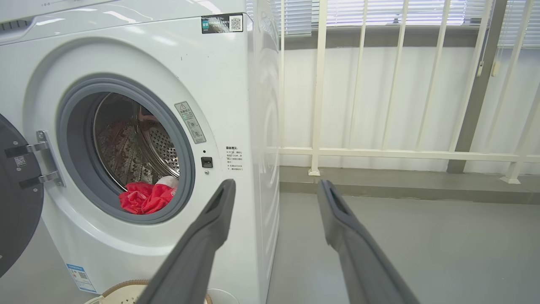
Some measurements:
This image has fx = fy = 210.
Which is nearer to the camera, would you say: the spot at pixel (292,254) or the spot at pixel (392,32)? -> spot at pixel (292,254)
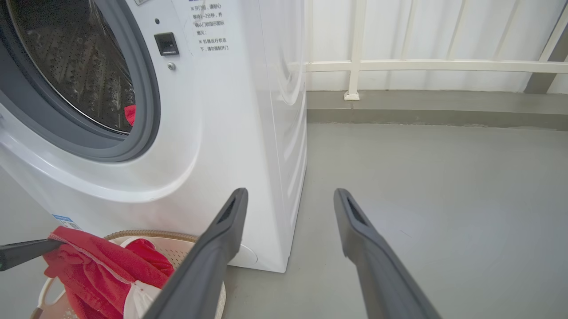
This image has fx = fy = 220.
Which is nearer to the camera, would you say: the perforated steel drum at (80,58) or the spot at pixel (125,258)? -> spot at pixel (125,258)
